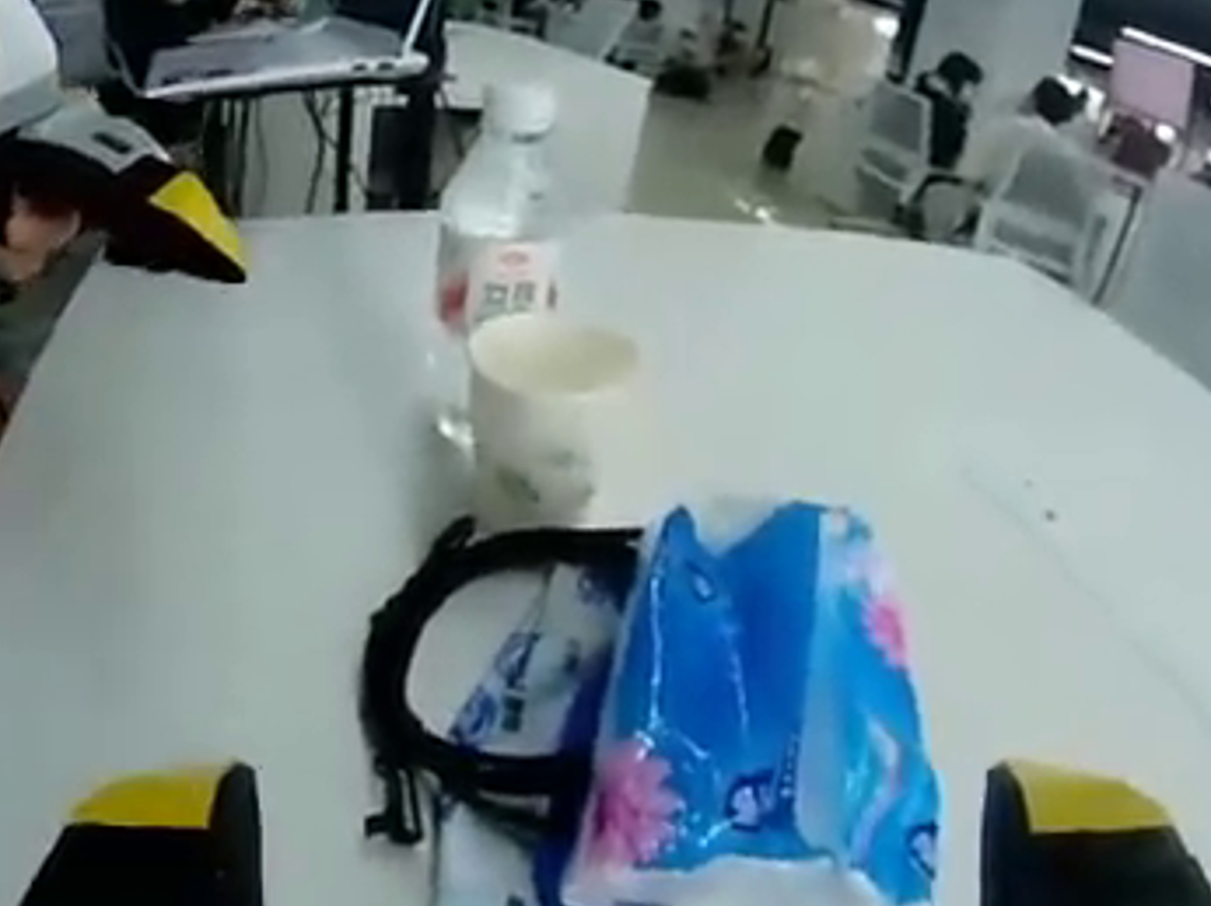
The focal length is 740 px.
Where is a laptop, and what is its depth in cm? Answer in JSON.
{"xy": [365, 47], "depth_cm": 64.0}
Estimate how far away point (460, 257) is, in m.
0.322
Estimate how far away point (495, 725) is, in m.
0.243
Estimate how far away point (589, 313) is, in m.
0.547
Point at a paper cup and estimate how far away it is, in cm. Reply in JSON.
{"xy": [558, 432], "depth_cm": 29.1}
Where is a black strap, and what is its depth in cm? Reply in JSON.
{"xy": [519, 792], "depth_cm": 21.2}
